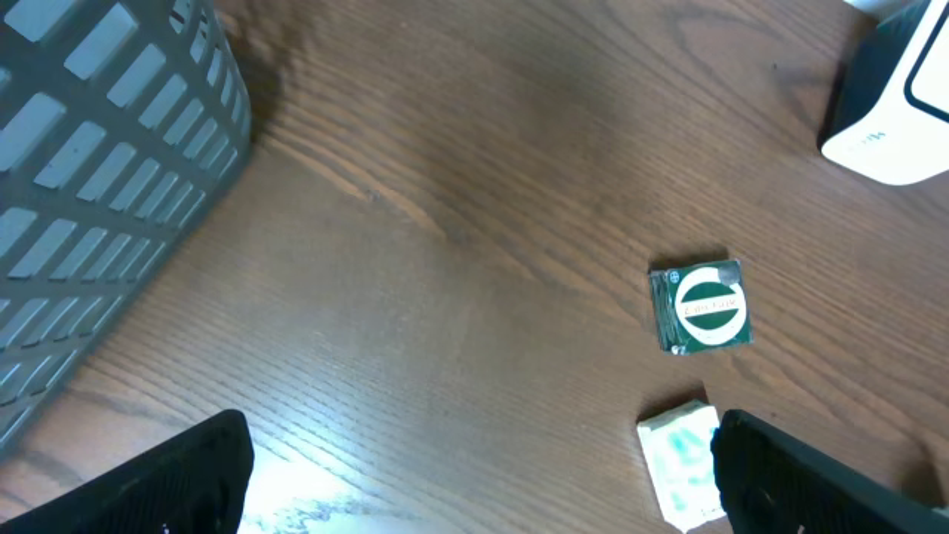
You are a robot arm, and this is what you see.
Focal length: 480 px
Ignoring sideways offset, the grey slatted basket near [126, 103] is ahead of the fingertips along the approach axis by 111 mm.
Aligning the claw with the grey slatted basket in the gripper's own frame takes 127 mm left and 50 mm up.
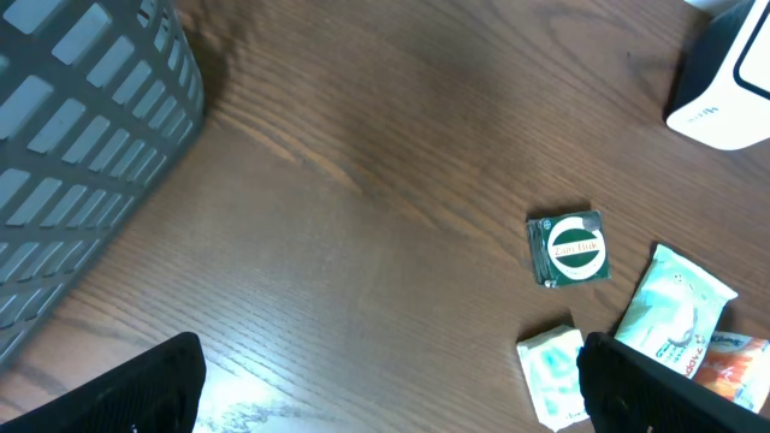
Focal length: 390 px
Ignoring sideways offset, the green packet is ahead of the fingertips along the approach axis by 227 mm.
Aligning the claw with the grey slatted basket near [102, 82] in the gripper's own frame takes 134 mm left and 49 mm up.
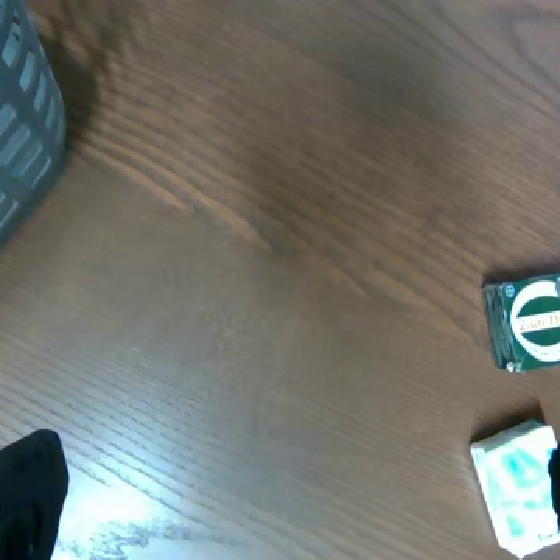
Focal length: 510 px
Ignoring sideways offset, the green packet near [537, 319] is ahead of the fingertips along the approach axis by 227 mm.
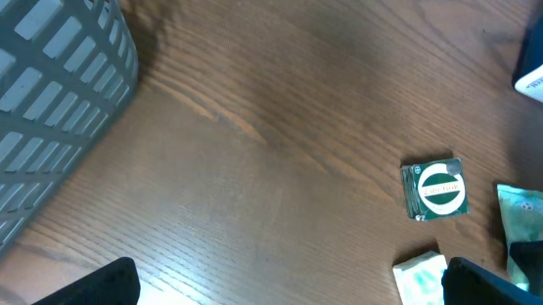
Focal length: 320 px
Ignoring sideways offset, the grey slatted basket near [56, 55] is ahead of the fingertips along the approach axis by 111 mm.
